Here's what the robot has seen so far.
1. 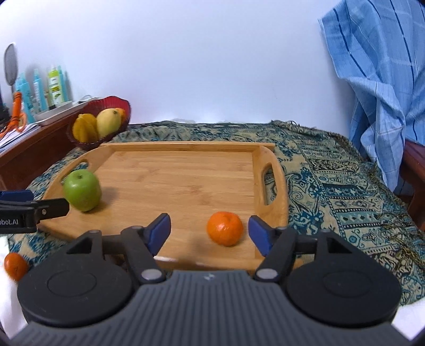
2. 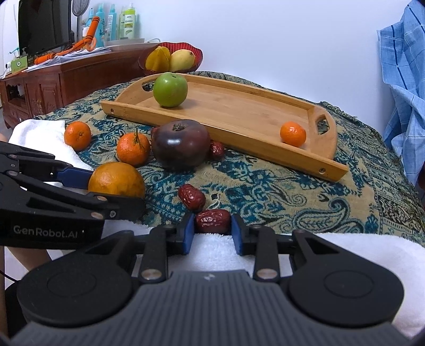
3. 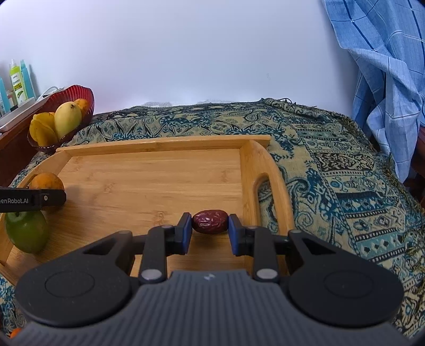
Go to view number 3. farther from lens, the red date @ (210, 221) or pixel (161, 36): Pixel (161, 36)
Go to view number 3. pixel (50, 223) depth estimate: 189 mm
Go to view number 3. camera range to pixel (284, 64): 483 mm
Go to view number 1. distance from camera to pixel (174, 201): 268 mm
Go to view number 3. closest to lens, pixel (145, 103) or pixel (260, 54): Pixel (260, 54)
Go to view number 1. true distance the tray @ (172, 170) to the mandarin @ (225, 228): 176 mm
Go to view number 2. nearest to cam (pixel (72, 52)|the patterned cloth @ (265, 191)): The patterned cloth @ (265, 191)
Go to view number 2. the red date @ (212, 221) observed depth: 130 mm
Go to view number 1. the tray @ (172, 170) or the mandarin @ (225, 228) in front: The mandarin
